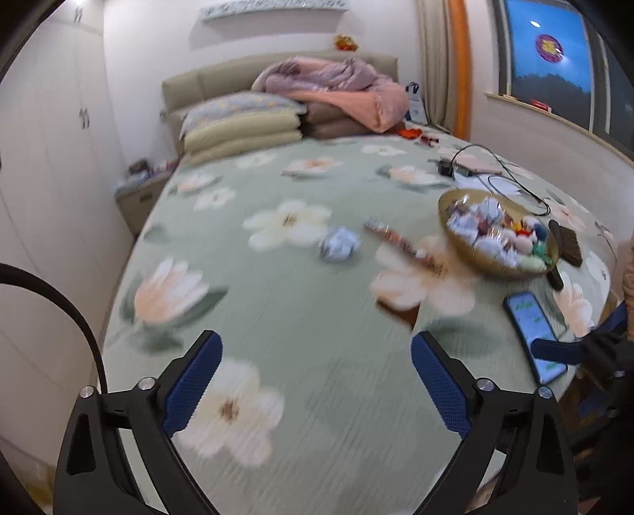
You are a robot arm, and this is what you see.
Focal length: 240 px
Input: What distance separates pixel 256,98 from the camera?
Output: 1.043m
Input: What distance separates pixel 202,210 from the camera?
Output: 0.594m
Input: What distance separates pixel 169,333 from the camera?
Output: 0.302m
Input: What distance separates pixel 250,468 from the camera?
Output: 0.171m
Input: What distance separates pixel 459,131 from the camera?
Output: 1.606m
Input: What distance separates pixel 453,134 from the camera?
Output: 1.713m
